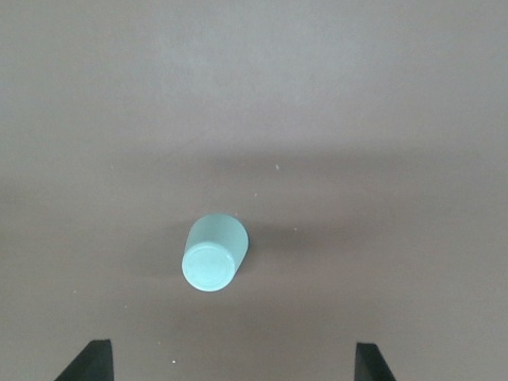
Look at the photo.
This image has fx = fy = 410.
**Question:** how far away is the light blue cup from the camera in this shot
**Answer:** Roughly 0.428 metres from the viewpoint.

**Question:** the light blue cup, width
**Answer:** I'd say 0.064 metres.

